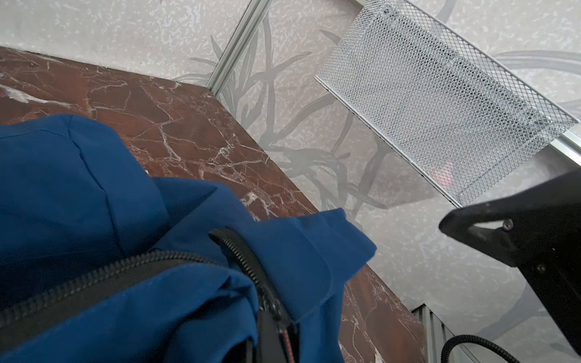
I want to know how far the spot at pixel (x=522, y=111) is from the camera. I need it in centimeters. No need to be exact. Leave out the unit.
49

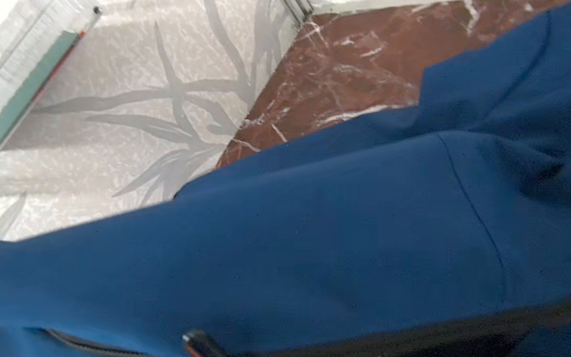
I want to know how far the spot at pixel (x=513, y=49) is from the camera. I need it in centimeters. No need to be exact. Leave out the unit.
40

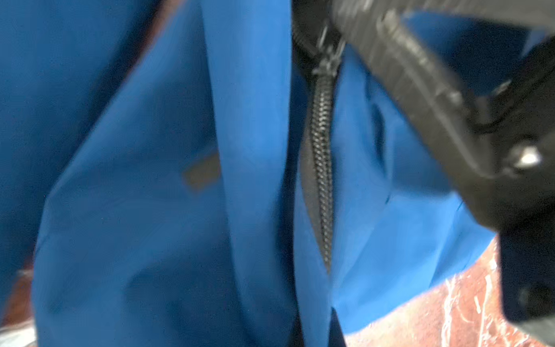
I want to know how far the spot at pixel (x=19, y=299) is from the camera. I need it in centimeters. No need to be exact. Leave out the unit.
15

